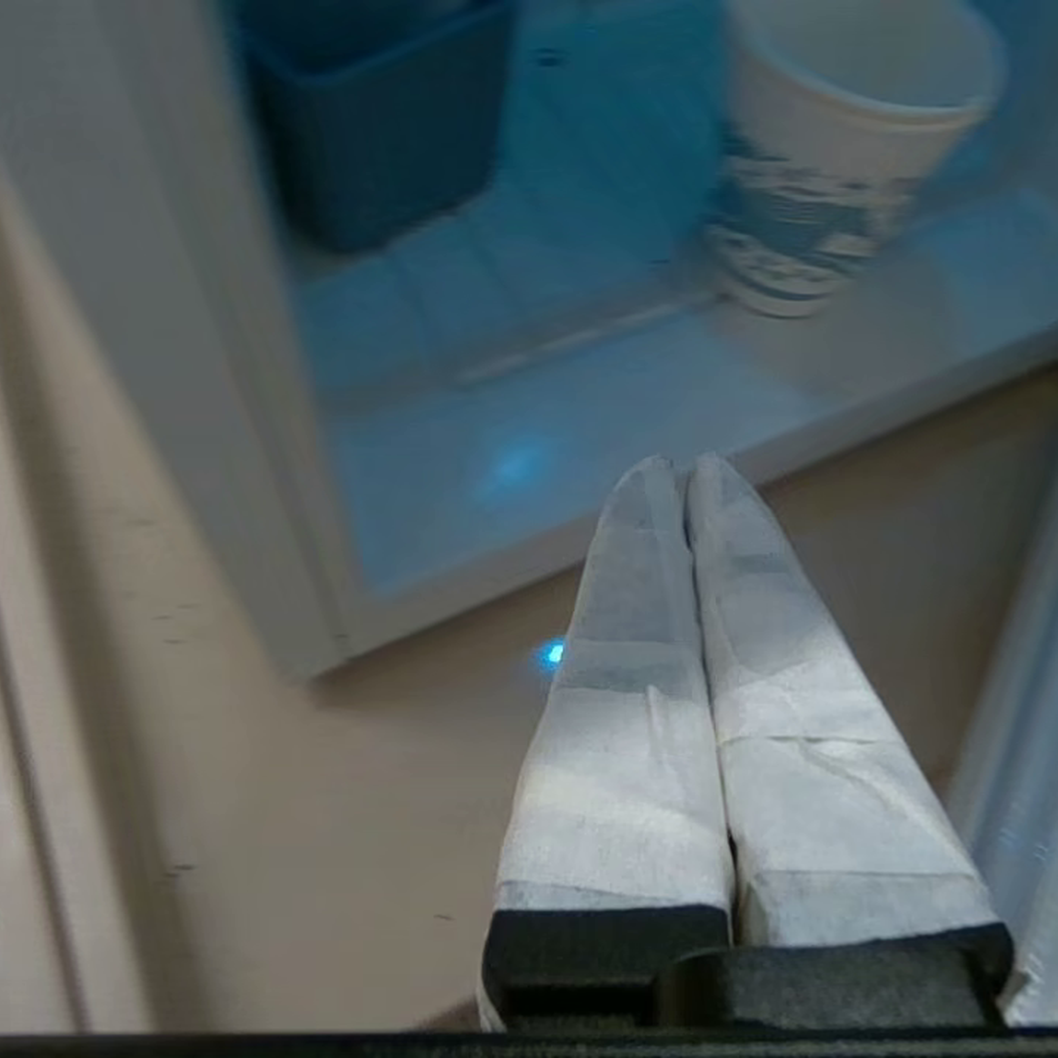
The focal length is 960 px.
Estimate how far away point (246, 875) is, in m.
0.300
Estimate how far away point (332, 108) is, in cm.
28.7
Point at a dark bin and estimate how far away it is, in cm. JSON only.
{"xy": [379, 71], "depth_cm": 28.6}
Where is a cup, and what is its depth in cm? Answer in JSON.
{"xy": [908, 90], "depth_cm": 28.9}
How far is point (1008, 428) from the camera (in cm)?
41.6
